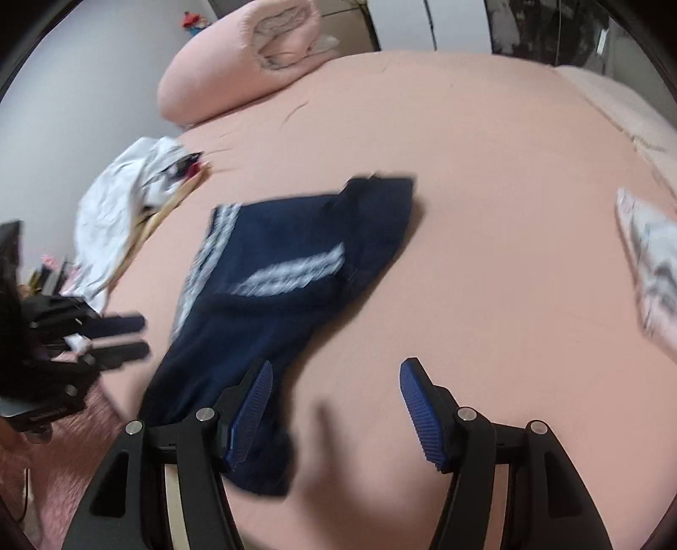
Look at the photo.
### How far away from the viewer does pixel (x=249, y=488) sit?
Depth: 140 millimeters.

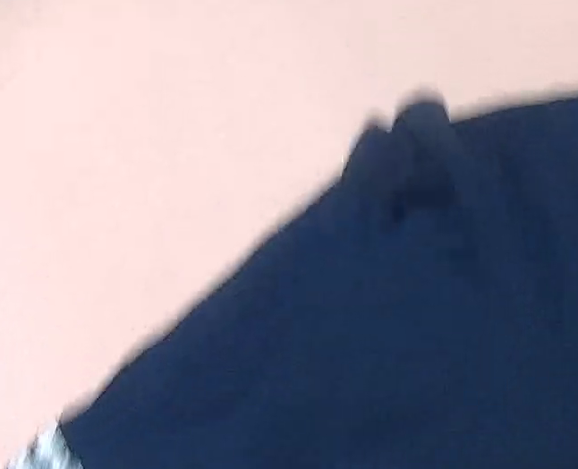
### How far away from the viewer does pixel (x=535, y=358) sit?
Depth: 133 millimeters.

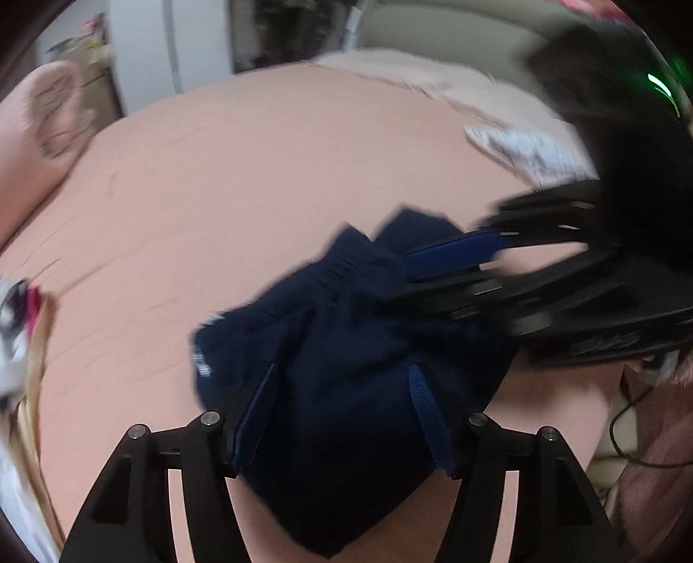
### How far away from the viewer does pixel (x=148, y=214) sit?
Depth: 318 millimeters.

